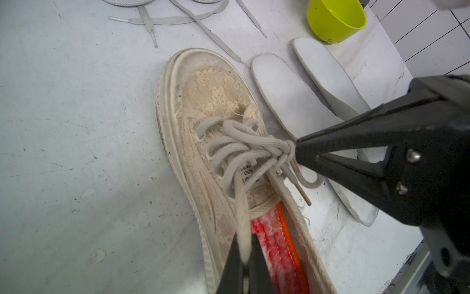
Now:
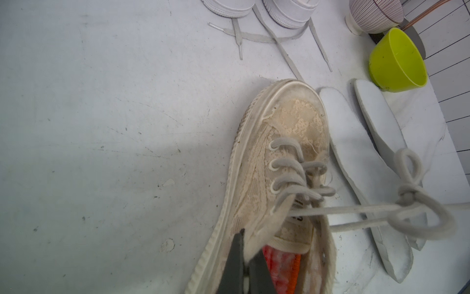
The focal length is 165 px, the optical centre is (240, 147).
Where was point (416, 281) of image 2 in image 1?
[390, 220]
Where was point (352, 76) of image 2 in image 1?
[291, 36]
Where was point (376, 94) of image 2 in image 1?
[319, 48]
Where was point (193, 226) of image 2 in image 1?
[125, 229]
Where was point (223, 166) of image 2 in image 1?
[151, 160]
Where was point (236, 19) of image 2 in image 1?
[143, 6]
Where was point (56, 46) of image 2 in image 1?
out of view
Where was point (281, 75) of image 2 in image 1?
hidden
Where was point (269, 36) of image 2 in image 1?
[185, 16]
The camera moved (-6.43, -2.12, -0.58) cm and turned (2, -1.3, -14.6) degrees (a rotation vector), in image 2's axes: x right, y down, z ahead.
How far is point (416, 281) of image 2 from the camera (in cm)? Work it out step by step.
Same point in image 1: (390, 220)
Lens distortion: small, but non-square pixels can throw off triangulation
Estimated depth ≈ 24.3 cm
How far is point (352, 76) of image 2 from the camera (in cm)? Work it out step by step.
Same point in image 1: (291, 36)
Lens distortion: small, but non-square pixels can throw off triangulation
Estimated depth ≈ 29.6 cm
